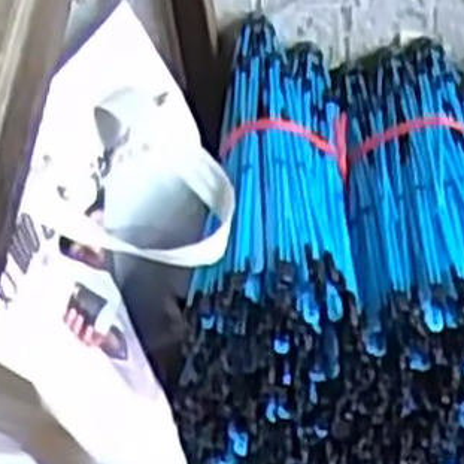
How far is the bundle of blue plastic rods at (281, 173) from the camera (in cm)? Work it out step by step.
Endpoints: (249, 17), (194, 313)
True size ~ 23.2 cm
Size in the image = sqrt((249 - 194)**2 + (313 - 17)**2) = 301 px
Focal length ~ 1140 px
Distance = focal length * true size / size in the image = 1140 * 23.2 / 301 = 87.9 cm
